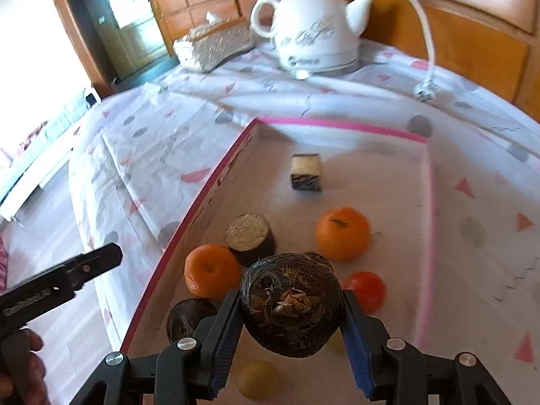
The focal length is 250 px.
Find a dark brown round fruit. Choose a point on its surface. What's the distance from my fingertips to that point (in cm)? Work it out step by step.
Where the fingertips would meet: pixel (292, 297), depth ~ 12.9 cm
Dark brown round fruit: pixel (292, 305), depth ~ 9.5 cm
Ahead = object depth - fingertip depth = 9.5 - 12.9 = -3.4 cm
Right of the fingertips ~ 0.0 cm
Down from the fingertips ~ -0.7 cm
Distance = sqrt(ahead**2 + right**2 + down**2) = sqrt((-3.4)**2 + 0.0**2 + (-0.7)**2) = 3.5 cm
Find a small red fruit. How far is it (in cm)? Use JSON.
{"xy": [364, 290], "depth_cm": 14.7}
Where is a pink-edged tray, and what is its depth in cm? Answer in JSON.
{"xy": [429, 195], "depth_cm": 17.8}
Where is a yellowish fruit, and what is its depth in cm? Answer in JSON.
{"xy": [258, 378], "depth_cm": 12.9}
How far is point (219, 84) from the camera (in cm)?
41.0
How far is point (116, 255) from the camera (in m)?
0.153
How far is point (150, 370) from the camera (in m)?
0.064
